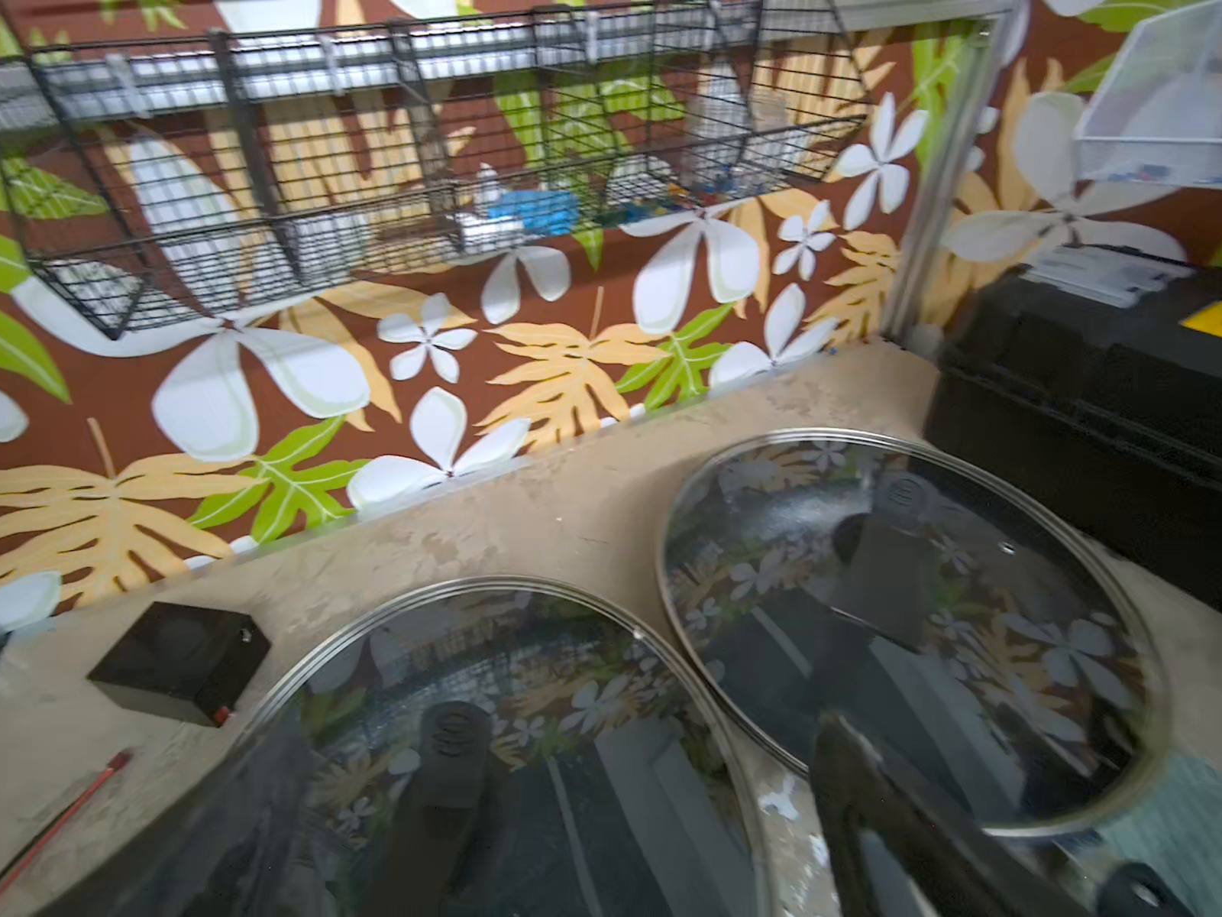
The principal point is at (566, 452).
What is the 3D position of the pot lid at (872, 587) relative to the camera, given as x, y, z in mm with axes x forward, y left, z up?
(255, -153, -63)
